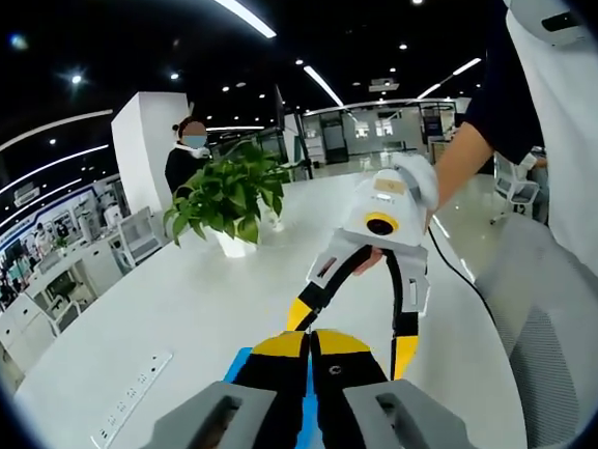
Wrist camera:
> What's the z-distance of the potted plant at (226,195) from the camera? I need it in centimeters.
53 centimeters
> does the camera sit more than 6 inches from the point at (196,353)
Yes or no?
Yes
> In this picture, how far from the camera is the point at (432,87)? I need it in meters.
4.24 meters
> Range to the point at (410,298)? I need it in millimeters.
172 millimeters
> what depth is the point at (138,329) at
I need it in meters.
0.39 meters
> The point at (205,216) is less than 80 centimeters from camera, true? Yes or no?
Yes
